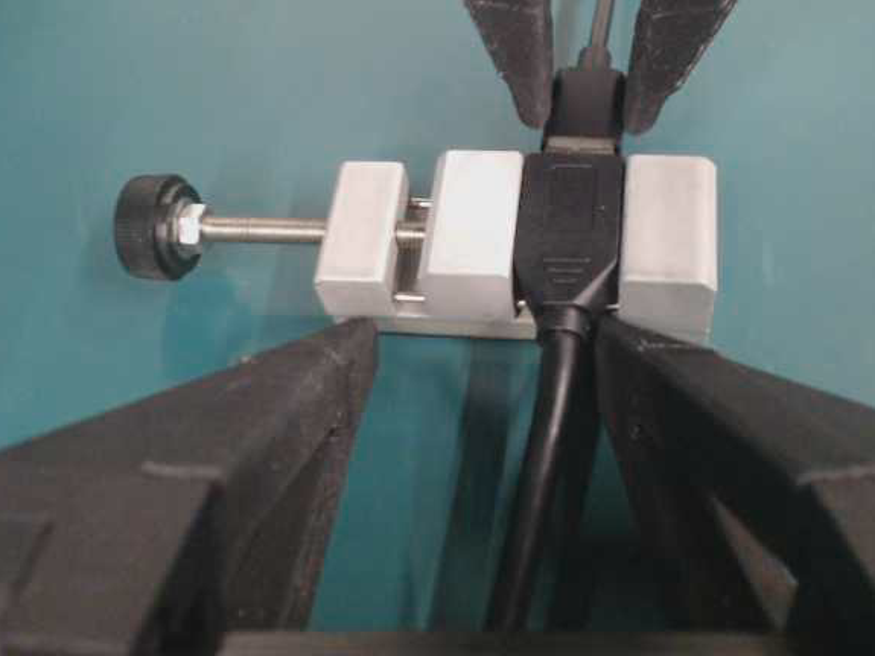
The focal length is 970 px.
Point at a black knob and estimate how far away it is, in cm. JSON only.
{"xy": [151, 200], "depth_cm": 15.1}
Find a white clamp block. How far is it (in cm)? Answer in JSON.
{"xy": [668, 267], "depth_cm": 13.6}
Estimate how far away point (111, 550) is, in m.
0.067
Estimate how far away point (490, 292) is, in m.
0.141
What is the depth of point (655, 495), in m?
0.127
